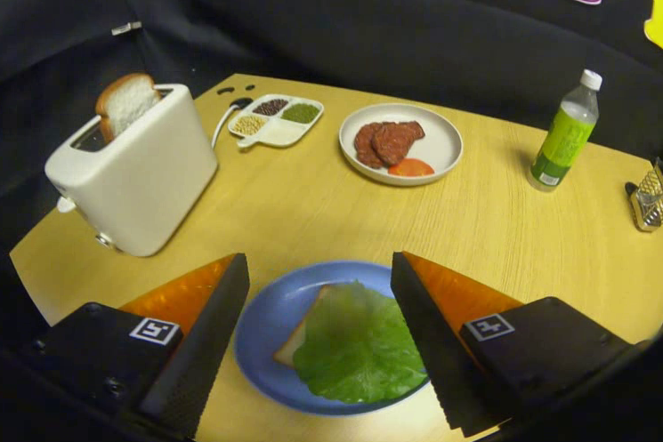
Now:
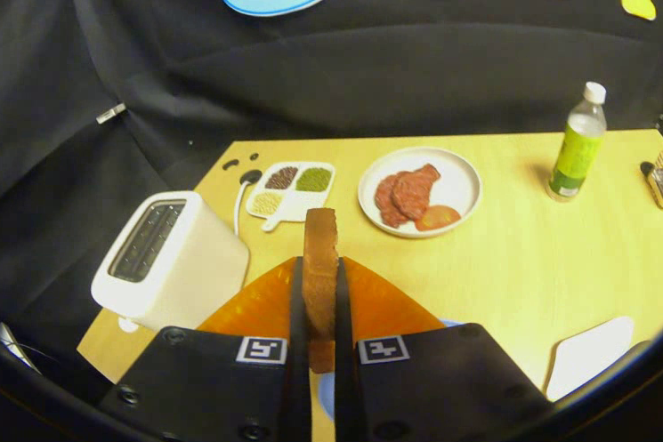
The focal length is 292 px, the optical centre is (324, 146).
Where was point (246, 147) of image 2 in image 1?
[245, 79]
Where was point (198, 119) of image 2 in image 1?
[206, 48]
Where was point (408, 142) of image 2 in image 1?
[400, 100]
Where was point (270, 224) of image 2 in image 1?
[247, 142]
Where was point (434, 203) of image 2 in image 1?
[412, 156]
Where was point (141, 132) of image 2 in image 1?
[149, 50]
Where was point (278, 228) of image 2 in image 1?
[253, 148]
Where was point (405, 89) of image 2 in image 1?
[410, 52]
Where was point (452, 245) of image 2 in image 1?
[421, 200]
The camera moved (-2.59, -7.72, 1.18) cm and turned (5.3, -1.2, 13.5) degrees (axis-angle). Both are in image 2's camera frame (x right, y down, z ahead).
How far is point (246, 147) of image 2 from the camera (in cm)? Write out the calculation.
Match in image 1: (245, 79)
Lens distortion: too large to triangulate
Estimated depth: about 76.5 cm
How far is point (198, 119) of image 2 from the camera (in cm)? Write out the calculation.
Match in image 1: (206, 48)
Lens distortion: too large to triangulate
Estimated depth: about 82.2 cm
